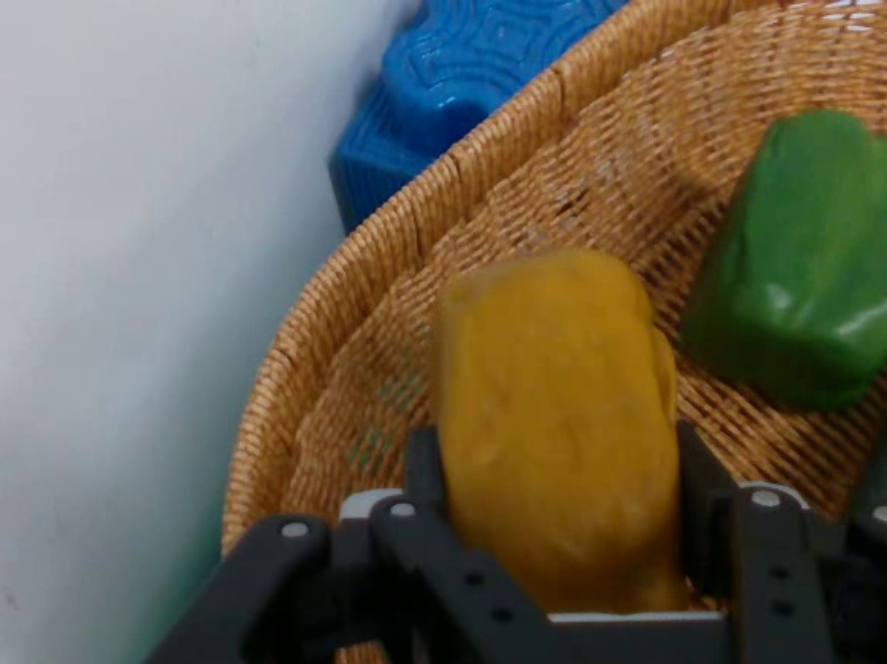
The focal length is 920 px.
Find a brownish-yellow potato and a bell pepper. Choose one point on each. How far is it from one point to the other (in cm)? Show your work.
Brownish-yellow potato: at (556, 374), depth ~ 17.2 cm
Bell pepper: at (787, 312), depth ~ 27.5 cm
Difference across the image ~ 8.7 cm
Depth difference = 27.5 - 17.2 = 10.3 cm
Straight-line distance = sqrt(difference across the image**2 + depth difference**2) = sqrt(8.7**2 + 10.3**2) = 13.5 cm
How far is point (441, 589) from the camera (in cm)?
11.7
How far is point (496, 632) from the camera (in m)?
0.11
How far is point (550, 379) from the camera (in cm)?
17.1
